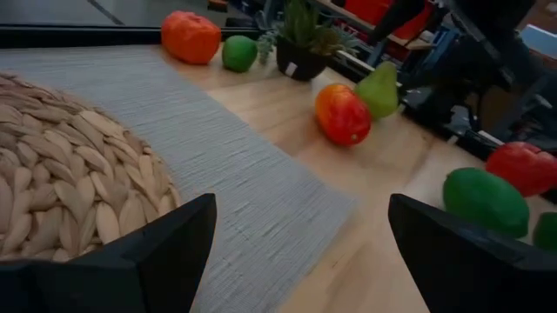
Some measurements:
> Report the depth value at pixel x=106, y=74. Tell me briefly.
In this image, the depth of pixel x=106, y=74 is roughly 0.311 m.
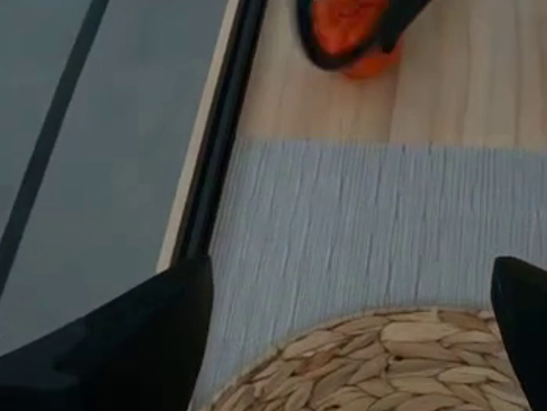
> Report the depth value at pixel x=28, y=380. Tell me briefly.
In this image, the depth of pixel x=28, y=380 is roughly 0.060 m.
